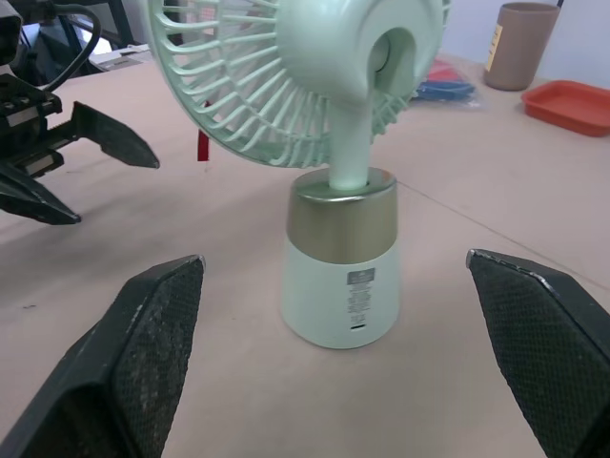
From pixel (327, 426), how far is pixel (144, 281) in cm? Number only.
14.9
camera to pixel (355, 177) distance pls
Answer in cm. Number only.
18.2
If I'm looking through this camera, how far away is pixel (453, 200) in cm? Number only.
32.6
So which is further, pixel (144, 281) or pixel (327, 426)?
pixel (327, 426)
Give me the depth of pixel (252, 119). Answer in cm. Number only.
15.9
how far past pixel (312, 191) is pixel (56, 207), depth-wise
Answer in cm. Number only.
4.0
